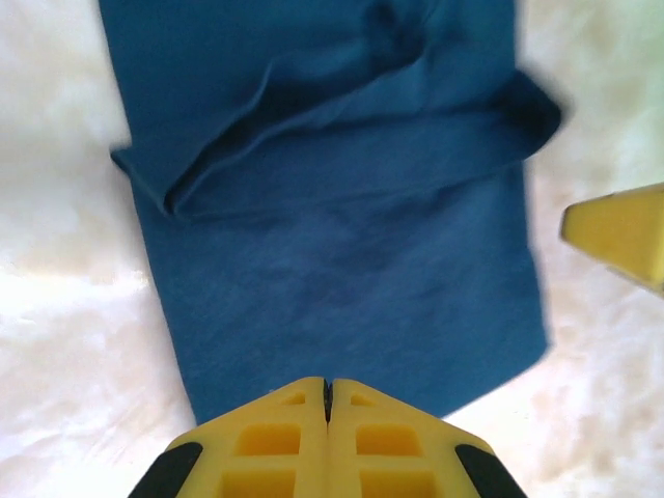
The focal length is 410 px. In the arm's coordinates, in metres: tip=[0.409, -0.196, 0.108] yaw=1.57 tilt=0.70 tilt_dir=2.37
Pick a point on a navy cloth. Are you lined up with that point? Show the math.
Navy cloth: pixel (328, 150)
Going straight down, the gripper lands at: (229, 344)
Error right in the picture: about 0.041 m
Error up in the picture: about 0.080 m
Picture right, in the arm's axes = (cos(yaw), sin(yaw)) = (cos(1.57), sin(1.57)) = (0.001, 1.000)
Picture up, in the arm's axes = (-sin(yaw), cos(yaw)) = (-1.000, 0.001)
Move = error right * picture right + error up * picture up = 0.041 * (0.001, 1.000) + 0.080 * (-1.000, 0.001) = (-0.080, 0.041) m
New position = tip + move = (0.409, -0.196) + (-0.080, 0.041) = (0.329, -0.155) m
Length of the move = sqrt((-0.080)^2 + 0.041^2) = 0.090 m
Lined up (within 0.02 m)? 0.090 >= 0.02, so no
